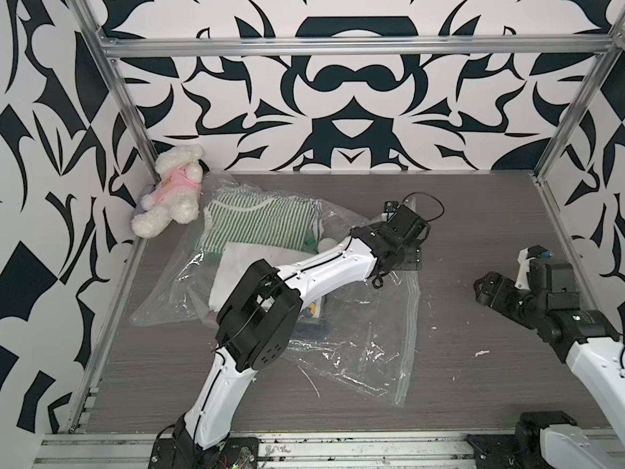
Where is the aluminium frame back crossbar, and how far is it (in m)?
(193, 44), 0.956 m
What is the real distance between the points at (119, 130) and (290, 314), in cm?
83.0
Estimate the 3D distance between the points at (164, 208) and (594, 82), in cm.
113.6
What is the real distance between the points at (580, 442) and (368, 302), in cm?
47.0
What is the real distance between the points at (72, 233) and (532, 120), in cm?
119.0
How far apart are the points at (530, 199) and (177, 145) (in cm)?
105.7
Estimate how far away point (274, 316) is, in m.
0.522
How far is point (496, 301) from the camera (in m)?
0.740
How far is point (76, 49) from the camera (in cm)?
88.2
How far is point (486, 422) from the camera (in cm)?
80.2
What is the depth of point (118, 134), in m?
1.067
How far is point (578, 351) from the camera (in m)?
0.546
